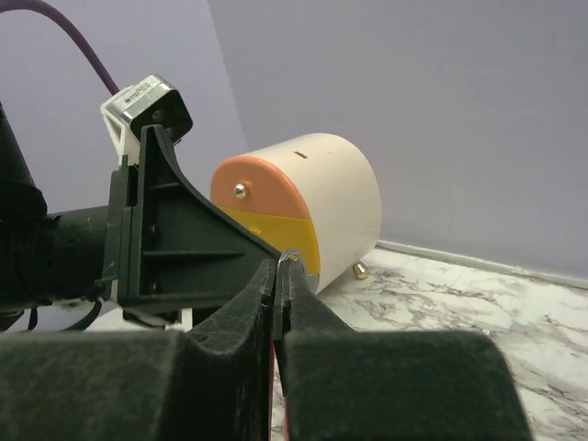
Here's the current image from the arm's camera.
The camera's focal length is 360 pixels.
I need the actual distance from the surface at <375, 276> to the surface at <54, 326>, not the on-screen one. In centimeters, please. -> 59.6
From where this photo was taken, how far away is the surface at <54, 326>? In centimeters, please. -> 66.4
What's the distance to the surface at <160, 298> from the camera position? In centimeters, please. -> 16.1
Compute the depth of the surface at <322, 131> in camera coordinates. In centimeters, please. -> 75.7
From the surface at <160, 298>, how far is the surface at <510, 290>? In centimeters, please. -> 52.8
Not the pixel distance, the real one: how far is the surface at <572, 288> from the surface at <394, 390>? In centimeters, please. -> 61.2
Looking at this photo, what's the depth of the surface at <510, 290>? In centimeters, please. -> 52.6
